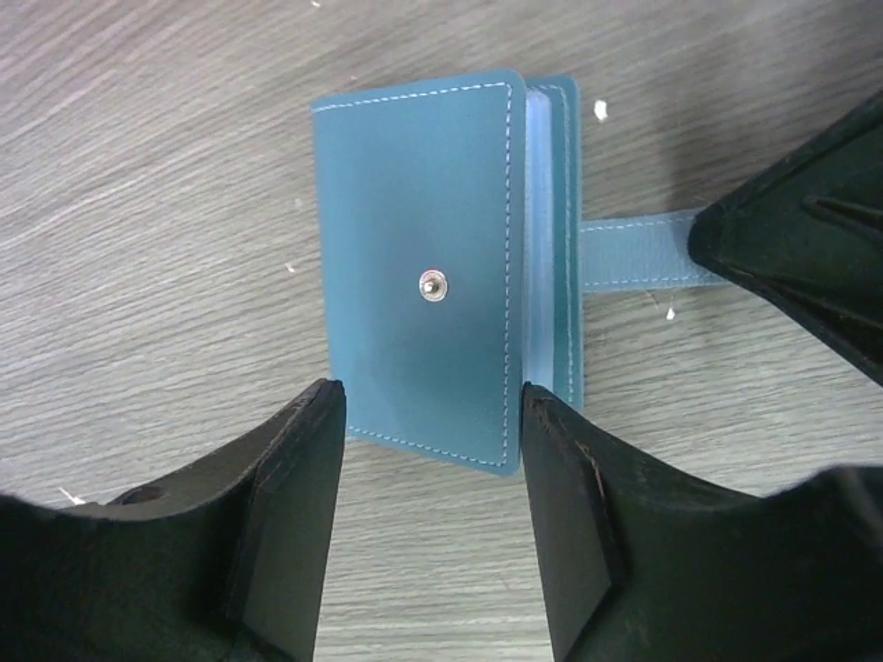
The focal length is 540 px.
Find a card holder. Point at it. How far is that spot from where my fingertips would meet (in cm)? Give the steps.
Where the fingertips would meet: at (430, 400), depth ≈ 14.9 cm
Card holder: at (449, 175), depth ≈ 14.0 cm
Ahead = object depth − fingertip depth = 14.0 − 14.9 = -0.9 cm
Right of the fingertips ≈ 0.5 cm
Down from the fingertips ≈ -5.9 cm
Total distance = √(ahead² + right² + down²) = √((-0.9)² + 0.5² + (-5.9)²) = 6.0 cm
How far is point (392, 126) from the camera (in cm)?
14.4
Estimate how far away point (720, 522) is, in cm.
4.6
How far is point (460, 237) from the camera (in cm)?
14.4
